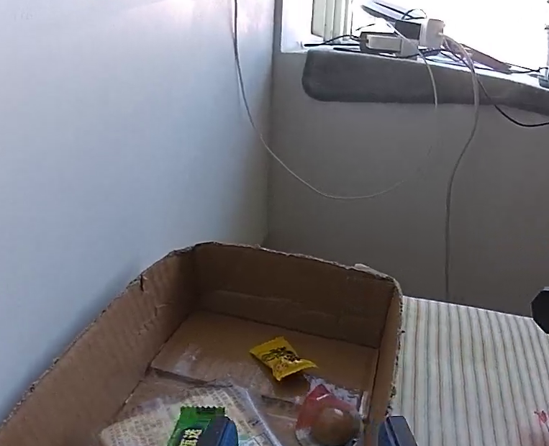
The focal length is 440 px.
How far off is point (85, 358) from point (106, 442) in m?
0.056

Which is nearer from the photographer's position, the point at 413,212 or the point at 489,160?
the point at 489,160

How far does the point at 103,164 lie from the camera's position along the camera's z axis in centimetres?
27.7

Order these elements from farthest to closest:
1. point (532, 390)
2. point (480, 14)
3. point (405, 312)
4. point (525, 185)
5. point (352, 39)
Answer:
point (480, 14) > point (352, 39) > point (525, 185) > point (405, 312) > point (532, 390)

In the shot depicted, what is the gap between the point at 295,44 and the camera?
0.746 metres

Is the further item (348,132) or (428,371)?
(348,132)

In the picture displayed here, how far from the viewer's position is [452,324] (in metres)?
0.346

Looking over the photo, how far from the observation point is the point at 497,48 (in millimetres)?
1206

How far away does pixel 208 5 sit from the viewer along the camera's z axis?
39.8cm

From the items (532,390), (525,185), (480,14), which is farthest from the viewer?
(480,14)

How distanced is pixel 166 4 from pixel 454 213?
0.535 m

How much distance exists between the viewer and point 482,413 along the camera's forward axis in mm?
256

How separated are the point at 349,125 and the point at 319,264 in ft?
1.349

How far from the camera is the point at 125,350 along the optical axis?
267 mm

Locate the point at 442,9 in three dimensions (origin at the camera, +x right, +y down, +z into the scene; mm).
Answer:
(499, -698, 1216)

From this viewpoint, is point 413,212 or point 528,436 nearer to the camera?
point 528,436

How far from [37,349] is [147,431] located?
79 millimetres

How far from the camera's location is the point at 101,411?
0.239 metres

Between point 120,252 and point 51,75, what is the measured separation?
141 mm

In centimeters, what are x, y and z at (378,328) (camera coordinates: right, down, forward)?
(7.6, 7.5, 30.9)

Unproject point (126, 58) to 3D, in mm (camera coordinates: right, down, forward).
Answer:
(-102, -117, 282)

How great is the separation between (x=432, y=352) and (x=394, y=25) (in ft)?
1.916

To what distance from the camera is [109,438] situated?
0.641 ft
